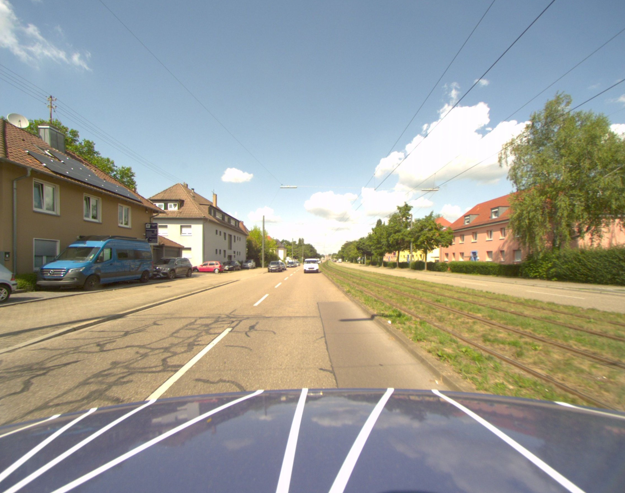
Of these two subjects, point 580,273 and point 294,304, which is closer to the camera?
point 294,304

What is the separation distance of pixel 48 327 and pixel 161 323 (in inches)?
101

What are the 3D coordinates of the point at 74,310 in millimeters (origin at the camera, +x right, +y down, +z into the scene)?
(-7850, 2134, 7988)

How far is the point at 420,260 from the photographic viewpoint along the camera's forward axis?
2229 inches

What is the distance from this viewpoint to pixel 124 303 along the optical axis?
9338mm

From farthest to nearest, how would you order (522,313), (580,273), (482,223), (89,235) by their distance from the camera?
(482,223), (580,273), (89,235), (522,313)

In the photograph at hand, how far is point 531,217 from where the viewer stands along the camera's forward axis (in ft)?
70.8

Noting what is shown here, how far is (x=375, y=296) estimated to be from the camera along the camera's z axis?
12781mm

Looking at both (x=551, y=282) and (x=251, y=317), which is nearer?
(x=251, y=317)

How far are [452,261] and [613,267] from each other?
26773 millimetres

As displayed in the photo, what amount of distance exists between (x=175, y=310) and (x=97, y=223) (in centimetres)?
1166

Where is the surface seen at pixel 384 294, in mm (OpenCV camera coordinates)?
(3825, 2613, 13486)

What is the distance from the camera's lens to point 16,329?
587 cm

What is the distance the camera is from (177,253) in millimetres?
26853

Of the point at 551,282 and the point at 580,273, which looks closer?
the point at 580,273

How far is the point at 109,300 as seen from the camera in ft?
33.1

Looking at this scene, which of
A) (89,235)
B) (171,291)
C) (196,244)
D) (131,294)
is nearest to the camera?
(131,294)

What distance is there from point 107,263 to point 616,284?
3060 cm

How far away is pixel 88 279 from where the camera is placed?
1126 cm

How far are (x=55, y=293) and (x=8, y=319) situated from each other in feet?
18.5

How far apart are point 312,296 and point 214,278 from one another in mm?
13014

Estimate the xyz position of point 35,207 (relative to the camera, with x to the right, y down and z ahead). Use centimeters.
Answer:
(-1362, -188, 1218)

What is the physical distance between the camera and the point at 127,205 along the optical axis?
18168mm
